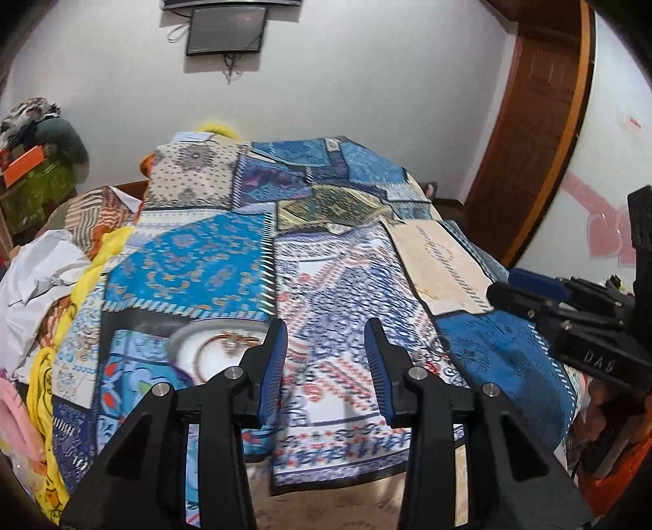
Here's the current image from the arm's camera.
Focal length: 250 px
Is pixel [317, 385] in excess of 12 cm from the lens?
Yes.
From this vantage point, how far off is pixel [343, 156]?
Its depth is about 76.4 cm.
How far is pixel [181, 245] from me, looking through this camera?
Pixel [181, 245] sits about 30.5 cm away.
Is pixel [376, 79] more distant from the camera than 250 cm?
No.
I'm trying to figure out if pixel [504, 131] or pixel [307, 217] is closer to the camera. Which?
Should be pixel [307, 217].
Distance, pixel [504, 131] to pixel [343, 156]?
About 171.0 cm apart.
